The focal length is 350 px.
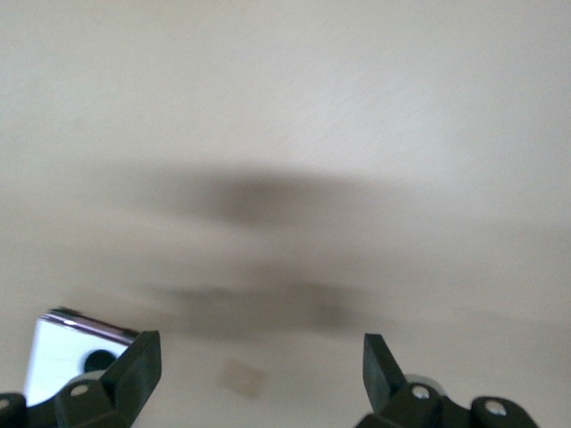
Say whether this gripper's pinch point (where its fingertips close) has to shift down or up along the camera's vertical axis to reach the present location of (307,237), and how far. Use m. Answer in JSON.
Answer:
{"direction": "up", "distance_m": 0.046}

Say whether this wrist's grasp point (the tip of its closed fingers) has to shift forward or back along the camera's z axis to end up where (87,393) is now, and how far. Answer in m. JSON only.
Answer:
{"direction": "back", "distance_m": 0.060}

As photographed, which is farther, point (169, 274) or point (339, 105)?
point (169, 274)

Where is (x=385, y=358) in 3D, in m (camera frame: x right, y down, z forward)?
(0.036, 0.052, 0.126)

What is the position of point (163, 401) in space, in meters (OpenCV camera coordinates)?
(-0.090, 0.135, 0.247)

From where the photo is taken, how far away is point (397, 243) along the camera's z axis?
0.712 ft

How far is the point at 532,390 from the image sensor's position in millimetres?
226

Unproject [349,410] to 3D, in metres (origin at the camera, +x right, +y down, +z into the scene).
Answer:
(0.043, 0.135, 0.238)

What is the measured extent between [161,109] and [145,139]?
0.86 inches

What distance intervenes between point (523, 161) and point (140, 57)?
24.1 cm

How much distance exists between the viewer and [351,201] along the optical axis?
215mm

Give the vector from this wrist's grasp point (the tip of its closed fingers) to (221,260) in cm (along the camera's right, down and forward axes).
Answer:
(-3.3, -3.0, 6.3)

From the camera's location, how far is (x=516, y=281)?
0.706ft

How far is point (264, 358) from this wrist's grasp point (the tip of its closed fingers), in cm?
8.2

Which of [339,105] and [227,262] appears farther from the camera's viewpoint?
[227,262]

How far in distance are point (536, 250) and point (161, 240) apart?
0.24 m

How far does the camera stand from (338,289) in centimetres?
22.5

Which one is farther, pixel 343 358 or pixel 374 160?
pixel 343 358

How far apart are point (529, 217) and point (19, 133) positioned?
1.079 feet

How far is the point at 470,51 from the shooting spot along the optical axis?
19.7cm

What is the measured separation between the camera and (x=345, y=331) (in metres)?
0.23

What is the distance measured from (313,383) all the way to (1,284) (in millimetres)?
231

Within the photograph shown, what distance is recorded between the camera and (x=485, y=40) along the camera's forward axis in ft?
0.64

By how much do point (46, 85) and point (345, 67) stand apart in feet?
0.62

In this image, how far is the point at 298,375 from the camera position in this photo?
236 mm
